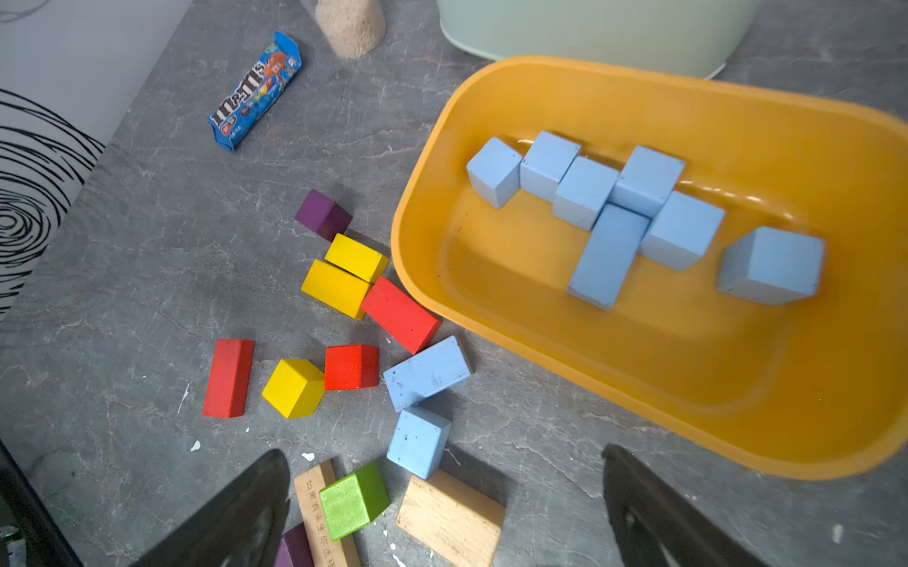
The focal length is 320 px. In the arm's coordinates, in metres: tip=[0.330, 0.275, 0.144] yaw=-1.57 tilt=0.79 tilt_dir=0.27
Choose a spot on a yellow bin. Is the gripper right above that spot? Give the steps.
Yellow bin: at (639, 79)
Going straight down, the gripper lands at: (497, 418)
Offset right in the image ~ 0.095 m
Offset up in the image ~ 0.175 m
Image right, in the arm's axes = (cos(yaw), sin(yaw)) = (cos(-1.57), sin(-1.57)) = (0.001, -1.000)
Image up, in the arm's axes = (-sin(yaw), cos(yaw)) = (1.000, 0.001)
Move = offset right * image right + offset up * image up = 0.095 * (0.001, -1.000) + 0.175 * (1.000, 0.001) = (0.175, -0.095) m
New position = tip + move = (0.330, 0.275) + (0.175, -0.095) = (0.505, 0.180) m
Length of the move = sqrt(0.175**2 + (-0.095)**2) = 0.199 m
Lined up (within 0.02 m)? 0.199 >= 0.02, so no
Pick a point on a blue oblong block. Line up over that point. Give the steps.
Blue oblong block: at (426, 373)
Going straight down, the gripper lands at: (497, 418)
Offset right in the image ~ -0.046 m
Offset up in the image ~ 0.028 m
Image right, in the arm's axes = (cos(yaw), sin(yaw)) = (cos(-1.57), sin(-1.57)) = (0.001, -1.000)
Image up, in the arm's axes = (-sin(yaw), cos(yaw)) = (1.000, 0.001)
Move = offset right * image right + offset up * image up = -0.046 * (0.001, -1.000) + 0.028 * (1.000, 0.001) = (0.028, 0.046) m
New position = tip + move = (0.330, 0.275) + (0.028, 0.046) = (0.358, 0.321) m
Length of the move = sqrt(0.028**2 + 0.046**2) = 0.054 m
Already lined up (within 0.02 m)? 0.054 >= 0.02, so no
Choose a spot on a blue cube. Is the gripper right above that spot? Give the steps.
Blue cube: at (418, 442)
Going straight down, the gripper lands at: (497, 418)
Offset right in the image ~ -0.046 m
Offset up in the image ~ -0.012 m
Image right, in the arm's axes = (cos(yaw), sin(yaw)) = (cos(-1.57), sin(-1.57)) = (0.001, -1.000)
Image up, in the arm's axes = (-sin(yaw), cos(yaw)) = (1.000, 0.001)
Move = offset right * image right + offset up * image up = -0.046 * (0.001, -1.000) + (-0.012) * (1.000, 0.001) = (-0.012, 0.046) m
New position = tip + move = (0.330, 0.275) + (-0.012, 0.046) = (0.318, 0.321) m
Length of the move = sqrt((-0.012)**2 + 0.046**2) = 0.048 m
Lined up (within 0.02 m)? 0.048 >= 0.02, so no
